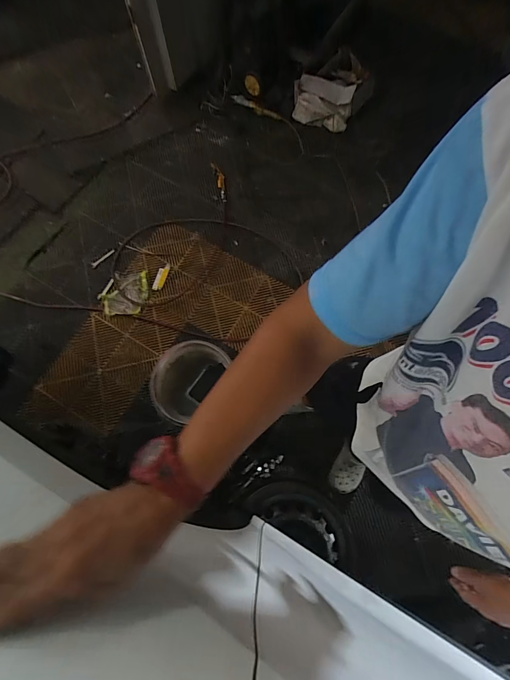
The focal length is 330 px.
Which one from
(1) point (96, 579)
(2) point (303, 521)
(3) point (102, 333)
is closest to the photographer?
(1) point (96, 579)

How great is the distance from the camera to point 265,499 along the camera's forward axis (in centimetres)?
107.6

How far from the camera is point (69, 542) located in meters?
0.281

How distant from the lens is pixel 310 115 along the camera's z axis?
68.38 inches

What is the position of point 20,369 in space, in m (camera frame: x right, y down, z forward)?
(-1.015, 0.127, 1.422)

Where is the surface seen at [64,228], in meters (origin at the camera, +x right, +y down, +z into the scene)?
(-0.951, -0.554, 1.639)

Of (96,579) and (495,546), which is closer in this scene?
(96,579)

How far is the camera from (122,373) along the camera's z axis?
4.765 feet

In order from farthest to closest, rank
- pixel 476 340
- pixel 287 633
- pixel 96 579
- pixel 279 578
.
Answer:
pixel 279 578
pixel 287 633
pixel 96 579
pixel 476 340

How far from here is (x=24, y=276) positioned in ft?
5.057

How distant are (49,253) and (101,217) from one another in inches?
12.01

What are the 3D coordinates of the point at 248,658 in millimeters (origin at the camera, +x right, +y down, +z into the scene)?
(-7, 317, 327)

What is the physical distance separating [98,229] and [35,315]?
1.688 ft

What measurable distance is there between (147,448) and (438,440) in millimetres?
301

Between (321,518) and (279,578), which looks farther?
(321,518)

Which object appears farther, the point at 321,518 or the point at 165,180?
the point at 165,180

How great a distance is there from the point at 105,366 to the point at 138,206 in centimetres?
82.5

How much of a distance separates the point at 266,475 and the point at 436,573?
2.268 feet

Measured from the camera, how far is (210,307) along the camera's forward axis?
1533 millimetres

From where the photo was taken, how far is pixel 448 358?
288mm

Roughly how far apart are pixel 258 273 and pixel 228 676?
1.429 metres

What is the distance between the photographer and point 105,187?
5.621 ft

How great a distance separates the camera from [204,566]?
445 mm
